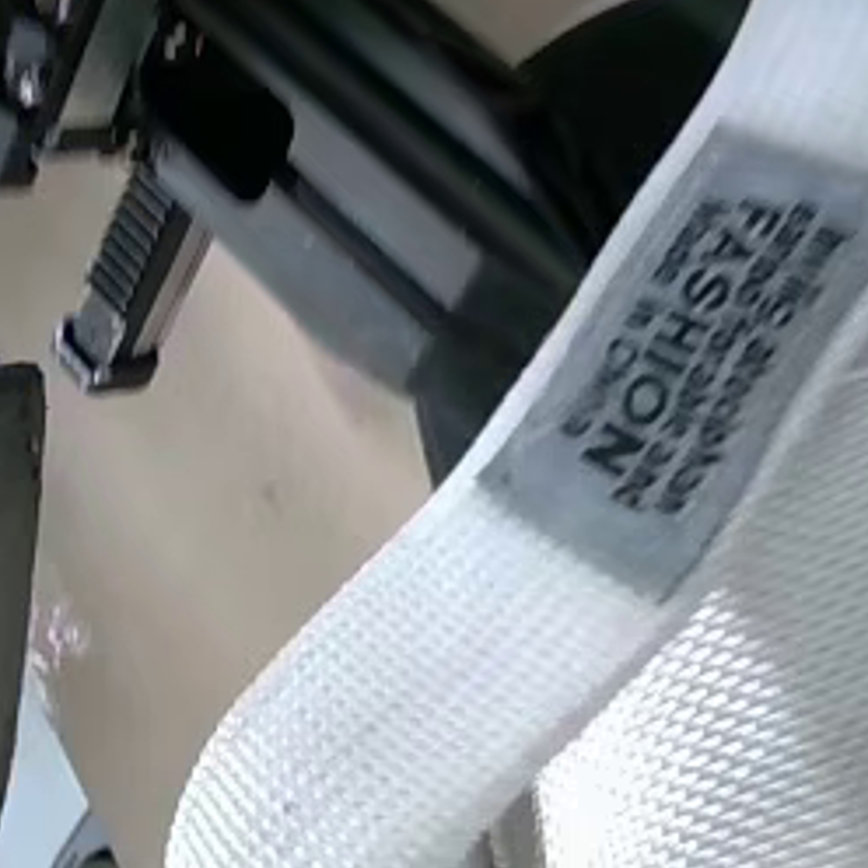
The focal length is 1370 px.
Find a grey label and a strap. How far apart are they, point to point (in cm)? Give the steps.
Grey label: at (628, 463), depth ≈ 9.7 cm
Strap: at (551, 568), depth ≈ 9.5 cm
Gap across the image ≈ 0.9 cm
Depth gap = 9.7 - 9.5 = 0.2 cm
Total distance = √(gap across the image² + depth gap²) = √(0.9² + 0.2²) = 0.9 cm
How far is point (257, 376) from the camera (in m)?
0.217
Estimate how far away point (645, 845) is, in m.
0.113
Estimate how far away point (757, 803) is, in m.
0.107
